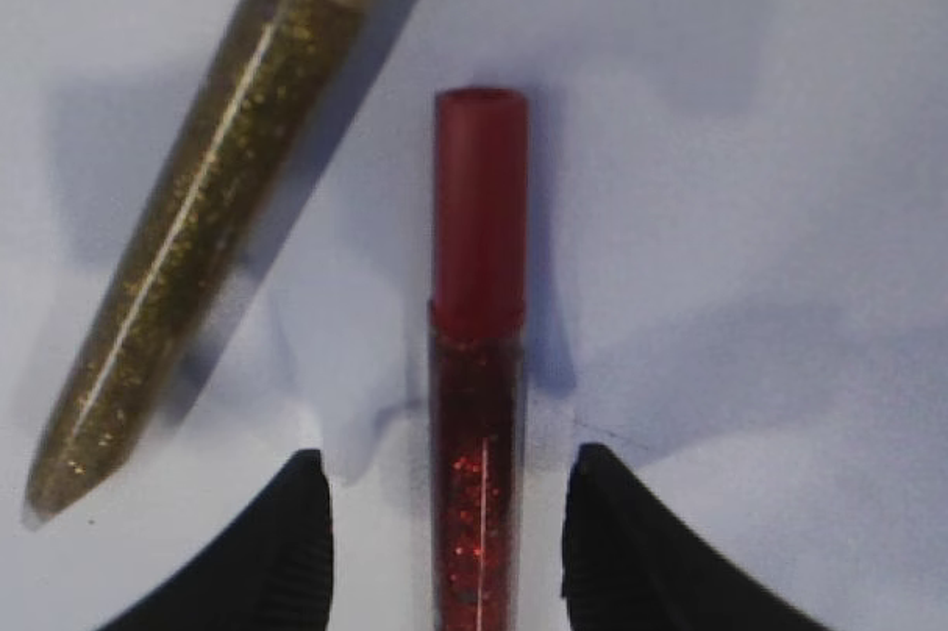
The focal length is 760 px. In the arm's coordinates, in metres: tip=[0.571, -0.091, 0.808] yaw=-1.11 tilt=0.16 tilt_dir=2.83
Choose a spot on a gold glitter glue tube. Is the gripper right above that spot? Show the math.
Gold glitter glue tube: pixel (297, 17)
Going straight down, the gripper lands at: (443, 468)
Gap right in the image ≈ -0.019 m
Gap up in the image ≈ 0.066 m
Image right, in the arm's axes = (cos(yaw), sin(yaw)) = (cos(-1.11), sin(-1.11)) = (0.445, -0.896)
Image up, in the arm's axes = (-sin(yaw), cos(yaw)) = (0.896, 0.445)
Move = gap right × image right + gap up × image up = -0.019 × (0.445, -0.896) + 0.066 × (0.896, 0.445) = (0.051, 0.046) m
Goal = tip + move = (0.571, -0.091) + (0.051, 0.046) = (0.622, -0.045) m
Length of the move = √(0.051² + 0.046²) = 0.069 m
Lined up (within 0.02 m)? 0.069 ≥ 0.02, so no
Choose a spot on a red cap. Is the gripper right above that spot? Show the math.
Red cap: pixel (481, 172)
Going straight down, the gripper lands at: (443, 468)
Gap right in the image ≈ 0.004 m
Gap up in the image ≈ 0.049 m
Image right, in the arm's axes = (cos(yaw), sin(yaw)) = (cos(-1.11), sin(-1.11)) = (0.445, -0.896)
Image up, in the arm's axes = (-sin(yaw), cos(yaw)) = (0.896, 0.445)
Move = gap right × image right + gap up × image up = 0.004 × (0.445, -0.896) + 0.049 × (0.896, 0.445) = (0.046, 0.018) m
Goal = tip + move = (0.571, -0.091) + (0.046, 0.018) = (0.617, -0.073) m
Length of the move = √(0.046² + 0.018²) = 0.049 m
Lined up (within 0.02 m)? 0.049 ≥ 0.02, so no
